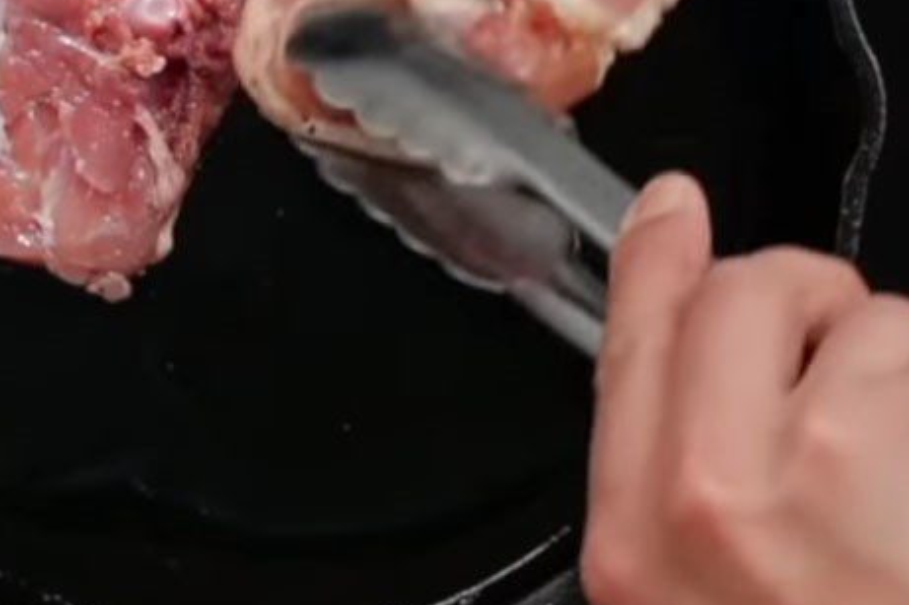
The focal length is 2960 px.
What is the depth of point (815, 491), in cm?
52.6
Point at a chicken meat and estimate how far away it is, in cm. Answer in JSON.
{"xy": [56, 10], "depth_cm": 67.6}
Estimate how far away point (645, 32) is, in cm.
67.5
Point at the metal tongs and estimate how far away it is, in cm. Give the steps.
Pixel: (462, 164)
Edges: (304, 18), (604, 298)
Size in pixels = sqrt((604 - 304)^2 + (298 - 18)^2) = 410 px
Real size: about 8.8 cm
Depth = focal length * real size / size in pixels = 2960 * 8.8 / 410 = 63.5 cm
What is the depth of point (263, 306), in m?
0.694
